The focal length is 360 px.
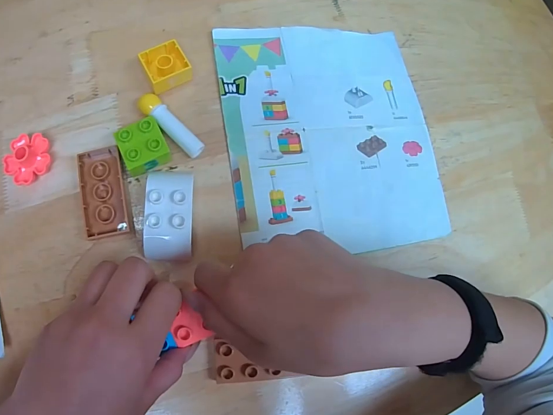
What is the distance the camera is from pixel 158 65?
0.820 feet

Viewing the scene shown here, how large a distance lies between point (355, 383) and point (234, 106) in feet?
0.756

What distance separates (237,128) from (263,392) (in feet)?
0.639

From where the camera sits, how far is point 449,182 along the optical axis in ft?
0.986

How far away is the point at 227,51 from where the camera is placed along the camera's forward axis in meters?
0.281

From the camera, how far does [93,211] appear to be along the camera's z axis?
0.746 feet

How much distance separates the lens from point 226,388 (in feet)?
0.742

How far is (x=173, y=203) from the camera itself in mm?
228

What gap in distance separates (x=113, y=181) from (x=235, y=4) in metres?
0.198

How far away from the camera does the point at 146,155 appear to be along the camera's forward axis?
0.762 feet

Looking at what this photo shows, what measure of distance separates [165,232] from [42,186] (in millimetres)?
107

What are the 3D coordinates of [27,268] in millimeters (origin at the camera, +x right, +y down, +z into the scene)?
(-179, 43, 216)

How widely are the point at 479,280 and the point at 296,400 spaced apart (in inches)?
7.62

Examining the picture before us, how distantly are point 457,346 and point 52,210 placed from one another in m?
0.275

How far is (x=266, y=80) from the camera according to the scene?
0.284 meters

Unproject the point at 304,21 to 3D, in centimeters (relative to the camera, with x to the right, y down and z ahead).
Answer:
(3.1, -17.4, 30.9)

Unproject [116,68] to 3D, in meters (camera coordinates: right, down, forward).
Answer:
(-0.128, -0.117, 0.262)

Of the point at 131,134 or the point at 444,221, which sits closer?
the point at 131,134

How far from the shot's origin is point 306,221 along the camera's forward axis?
0.871 feet
